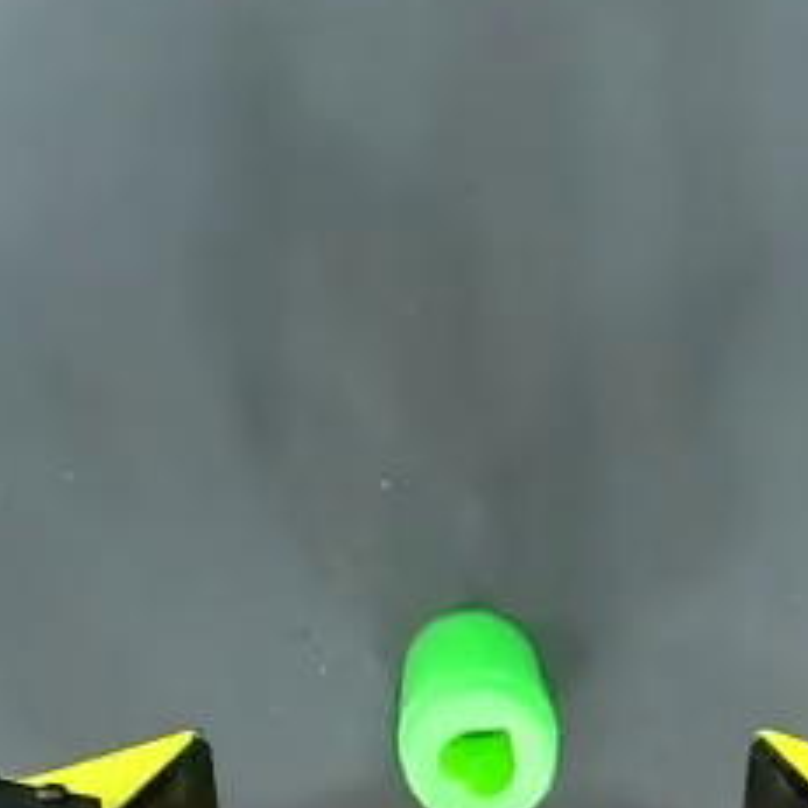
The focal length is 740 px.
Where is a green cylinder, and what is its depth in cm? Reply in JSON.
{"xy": [473, 729], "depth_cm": 10.1}
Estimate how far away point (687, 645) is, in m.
0.154
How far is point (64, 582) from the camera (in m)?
0.146
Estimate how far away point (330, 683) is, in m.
0.149
